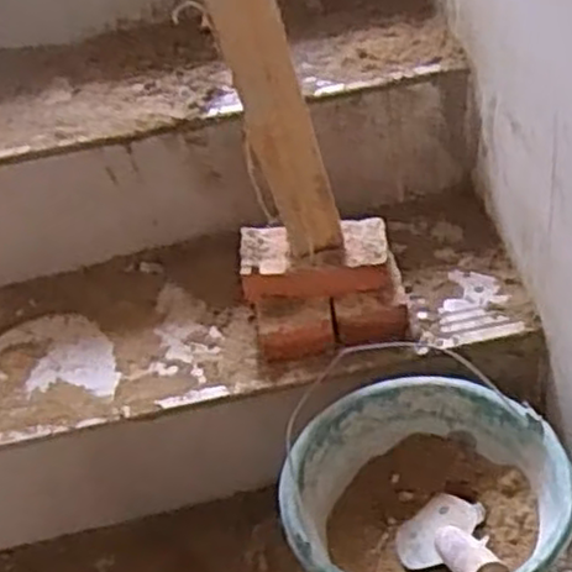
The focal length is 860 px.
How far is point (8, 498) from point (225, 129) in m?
0.485

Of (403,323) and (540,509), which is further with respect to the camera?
(403,323)

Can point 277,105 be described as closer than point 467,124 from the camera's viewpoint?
Yes

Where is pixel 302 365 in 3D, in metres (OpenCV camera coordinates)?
(0.018, 0.085, 0.922)

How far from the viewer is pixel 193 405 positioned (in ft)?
2.988

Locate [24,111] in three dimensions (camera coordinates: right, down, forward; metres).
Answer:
(-0.310, -0.205, 1.092)

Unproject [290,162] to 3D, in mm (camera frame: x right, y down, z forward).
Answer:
(7, -119, 858)

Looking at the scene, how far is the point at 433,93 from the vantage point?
3.391 ft

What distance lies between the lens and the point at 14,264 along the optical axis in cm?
107.4

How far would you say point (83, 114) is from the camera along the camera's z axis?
1.028 meters

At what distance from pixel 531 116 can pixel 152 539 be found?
2.029 feet

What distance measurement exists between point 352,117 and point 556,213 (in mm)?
296

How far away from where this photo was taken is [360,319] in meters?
0.916

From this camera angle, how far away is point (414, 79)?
1.021 metres

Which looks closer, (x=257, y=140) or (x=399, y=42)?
(x=257, y=140)

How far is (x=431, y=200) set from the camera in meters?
1.103

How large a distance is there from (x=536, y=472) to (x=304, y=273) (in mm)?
311

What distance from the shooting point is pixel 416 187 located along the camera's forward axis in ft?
3.594

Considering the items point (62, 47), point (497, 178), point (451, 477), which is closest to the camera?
point (451, 477)

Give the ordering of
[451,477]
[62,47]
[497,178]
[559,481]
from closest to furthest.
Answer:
[559,481], [451,477], [497,178], [62,47]

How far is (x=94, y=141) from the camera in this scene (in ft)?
3.377

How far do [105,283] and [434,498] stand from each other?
493 mm

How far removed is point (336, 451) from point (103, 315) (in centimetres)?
34.6
